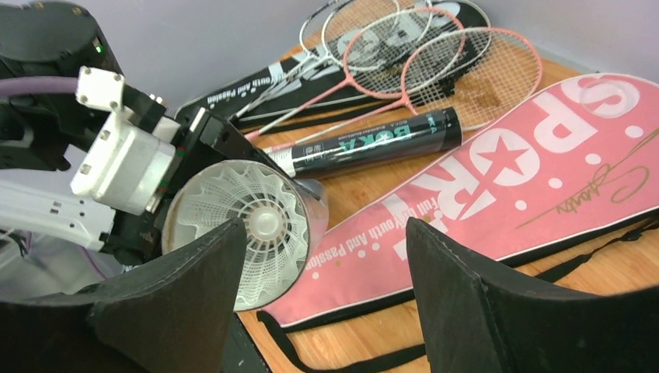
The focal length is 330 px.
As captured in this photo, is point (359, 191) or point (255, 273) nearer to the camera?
point (255, 273)

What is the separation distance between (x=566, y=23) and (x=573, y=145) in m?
0.235

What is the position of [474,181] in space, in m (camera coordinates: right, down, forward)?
(0.231, -0.005, 0.517)

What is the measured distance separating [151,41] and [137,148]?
600 mm

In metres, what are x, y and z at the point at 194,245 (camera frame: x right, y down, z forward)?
(-0.042, 0.020, 0.106)

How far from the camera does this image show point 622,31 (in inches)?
20.36

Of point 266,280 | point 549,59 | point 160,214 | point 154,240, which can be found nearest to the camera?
point 266,280

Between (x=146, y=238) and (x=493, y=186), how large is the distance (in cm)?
52.3

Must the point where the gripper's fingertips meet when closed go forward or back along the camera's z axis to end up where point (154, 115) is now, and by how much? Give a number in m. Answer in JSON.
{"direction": "forward", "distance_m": 0.024}

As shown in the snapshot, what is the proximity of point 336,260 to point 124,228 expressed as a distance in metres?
0.308

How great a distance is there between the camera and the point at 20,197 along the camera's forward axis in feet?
1.343

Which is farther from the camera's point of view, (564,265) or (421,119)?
(421,119)

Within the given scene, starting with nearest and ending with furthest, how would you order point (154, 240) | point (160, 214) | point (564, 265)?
point (160, 214) → point (564, 265) → point (154, 240)

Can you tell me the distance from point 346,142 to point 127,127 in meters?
0.403

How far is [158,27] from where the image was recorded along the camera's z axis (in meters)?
0.638

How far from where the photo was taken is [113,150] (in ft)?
0.543

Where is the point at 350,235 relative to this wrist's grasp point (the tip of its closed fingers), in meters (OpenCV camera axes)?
(0.045, 0.061, 0.373)

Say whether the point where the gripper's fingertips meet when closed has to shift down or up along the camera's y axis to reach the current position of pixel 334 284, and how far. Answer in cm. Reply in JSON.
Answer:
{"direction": "down", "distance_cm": 13.0}

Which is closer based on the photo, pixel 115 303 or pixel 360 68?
pixel 115 303

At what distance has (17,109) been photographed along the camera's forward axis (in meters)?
0.231

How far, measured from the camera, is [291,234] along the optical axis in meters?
0.150

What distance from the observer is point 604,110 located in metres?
0.512

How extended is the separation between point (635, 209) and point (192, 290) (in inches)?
22.27

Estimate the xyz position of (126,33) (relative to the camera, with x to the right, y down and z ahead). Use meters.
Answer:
(-0.370, -0.281, 0.611)

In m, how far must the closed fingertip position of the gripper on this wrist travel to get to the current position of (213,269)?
0.053

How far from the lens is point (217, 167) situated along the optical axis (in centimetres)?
14.5

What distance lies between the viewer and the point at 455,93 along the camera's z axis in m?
0.607
